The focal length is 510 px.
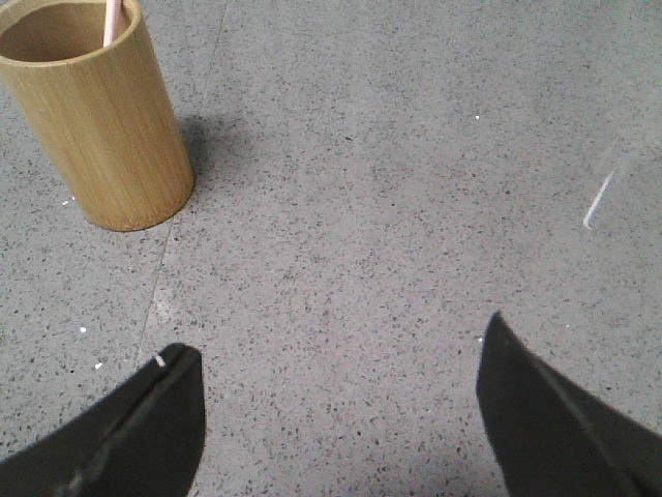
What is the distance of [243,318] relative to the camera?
31.0cm

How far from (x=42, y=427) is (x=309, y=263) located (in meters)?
0.174

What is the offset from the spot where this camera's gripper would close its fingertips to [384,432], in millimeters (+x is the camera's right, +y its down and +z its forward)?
(27, 71, 152)

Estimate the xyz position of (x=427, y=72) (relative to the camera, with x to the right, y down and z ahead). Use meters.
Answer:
(0.088, -0.144, 0.452)

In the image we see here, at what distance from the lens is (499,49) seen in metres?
0.472

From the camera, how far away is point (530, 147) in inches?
15.50

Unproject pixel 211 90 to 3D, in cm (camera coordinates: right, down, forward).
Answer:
(-10.0, -12.6, 44.2)

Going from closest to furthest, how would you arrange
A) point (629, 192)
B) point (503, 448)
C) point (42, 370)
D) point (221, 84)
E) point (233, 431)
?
point (503, 448), point (233, 431), point (42, 370), point (629, 192), point (221, 84)

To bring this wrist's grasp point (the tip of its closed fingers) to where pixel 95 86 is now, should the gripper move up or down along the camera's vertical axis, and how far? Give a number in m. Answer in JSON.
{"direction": "up", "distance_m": 0.109}

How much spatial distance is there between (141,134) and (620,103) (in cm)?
37.5

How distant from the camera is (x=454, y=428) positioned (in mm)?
269

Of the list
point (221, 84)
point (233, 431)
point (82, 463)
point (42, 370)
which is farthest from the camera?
point (221, 84)

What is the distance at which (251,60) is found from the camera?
46.8 centimetres

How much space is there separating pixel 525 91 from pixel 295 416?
0.329 m

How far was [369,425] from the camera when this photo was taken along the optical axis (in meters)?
0.271

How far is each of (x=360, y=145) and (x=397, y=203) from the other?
0.065 m

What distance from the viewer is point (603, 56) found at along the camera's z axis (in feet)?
1.516

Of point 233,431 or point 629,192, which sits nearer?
point 233,431

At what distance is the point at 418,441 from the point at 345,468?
0.040 meters

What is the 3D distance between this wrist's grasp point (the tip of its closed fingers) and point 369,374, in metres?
0.178

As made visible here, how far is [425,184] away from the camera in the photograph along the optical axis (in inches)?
14.67

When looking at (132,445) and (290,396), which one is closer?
(132,445)

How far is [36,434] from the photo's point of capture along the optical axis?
0.272 m

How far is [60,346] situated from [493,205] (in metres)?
0.293

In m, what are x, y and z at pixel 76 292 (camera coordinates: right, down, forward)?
(-0.158, 0.035, 0.322)

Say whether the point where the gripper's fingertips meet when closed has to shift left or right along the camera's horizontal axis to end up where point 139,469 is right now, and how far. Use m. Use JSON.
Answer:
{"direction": "left", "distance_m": 0.034}

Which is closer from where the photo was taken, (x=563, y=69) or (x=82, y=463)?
(x=82, y=463)
